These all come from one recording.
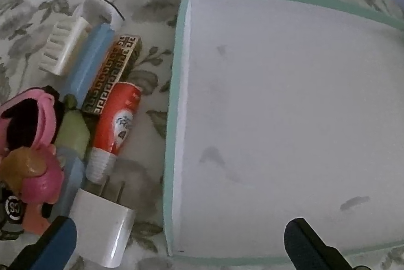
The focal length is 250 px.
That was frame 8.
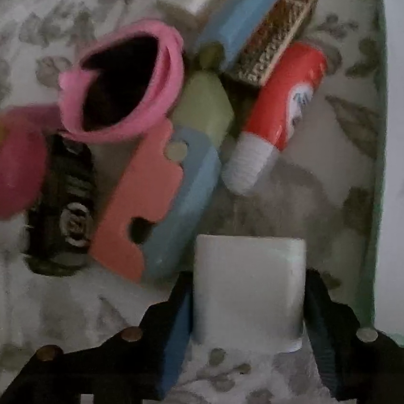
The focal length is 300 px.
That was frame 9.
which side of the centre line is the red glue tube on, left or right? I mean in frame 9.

right

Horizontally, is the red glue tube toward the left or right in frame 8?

left

